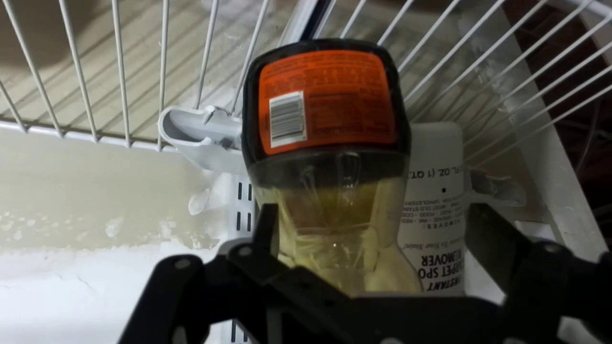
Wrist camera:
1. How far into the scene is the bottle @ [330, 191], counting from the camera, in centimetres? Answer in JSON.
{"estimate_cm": 17.9}
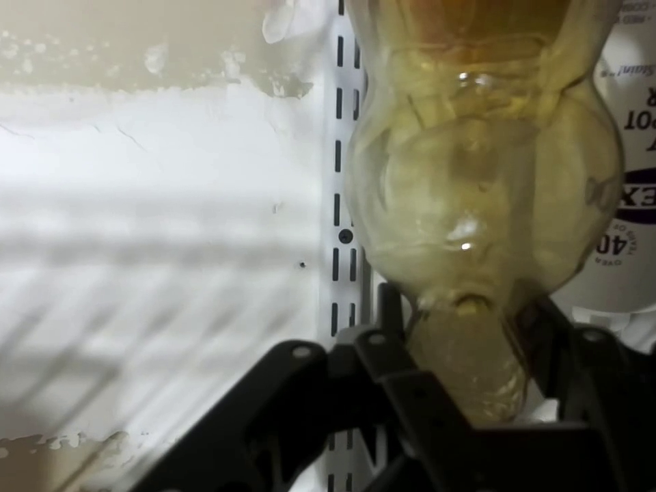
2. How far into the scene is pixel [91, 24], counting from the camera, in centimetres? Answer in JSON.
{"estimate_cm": 30.1}
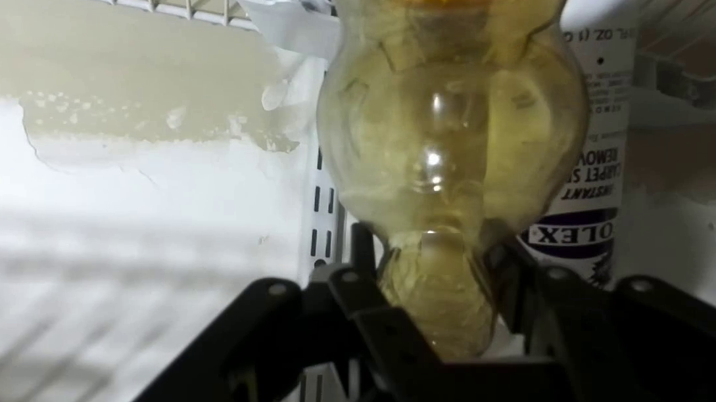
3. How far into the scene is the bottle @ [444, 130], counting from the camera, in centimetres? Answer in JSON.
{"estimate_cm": 13.3}
